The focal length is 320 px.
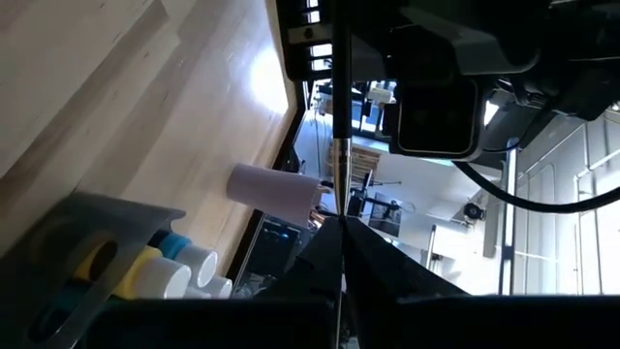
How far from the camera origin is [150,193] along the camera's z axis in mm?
300

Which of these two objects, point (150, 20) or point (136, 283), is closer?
point (136, 283)

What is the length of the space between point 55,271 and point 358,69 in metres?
0.21

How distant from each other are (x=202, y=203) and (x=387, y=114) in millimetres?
288

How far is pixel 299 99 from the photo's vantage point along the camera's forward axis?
26.54 inches

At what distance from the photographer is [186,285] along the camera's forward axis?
20.2cm

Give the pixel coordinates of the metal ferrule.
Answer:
[338, 184]

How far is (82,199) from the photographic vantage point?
0.721ft

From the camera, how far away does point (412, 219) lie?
448.3 cm

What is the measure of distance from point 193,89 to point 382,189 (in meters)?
4.47

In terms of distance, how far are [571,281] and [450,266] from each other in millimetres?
1544

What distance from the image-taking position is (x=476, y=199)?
426.9cm

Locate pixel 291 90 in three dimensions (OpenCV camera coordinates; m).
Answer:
(-0.050, -0.166, 0.626)

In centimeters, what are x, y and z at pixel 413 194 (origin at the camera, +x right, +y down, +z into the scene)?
(138.9, 29.3, 450.4)

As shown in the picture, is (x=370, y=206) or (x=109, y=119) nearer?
(x=109, y=119)

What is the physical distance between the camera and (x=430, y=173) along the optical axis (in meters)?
4.43

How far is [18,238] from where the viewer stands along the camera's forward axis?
192 millimetres

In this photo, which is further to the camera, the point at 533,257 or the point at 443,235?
the point at 443,235
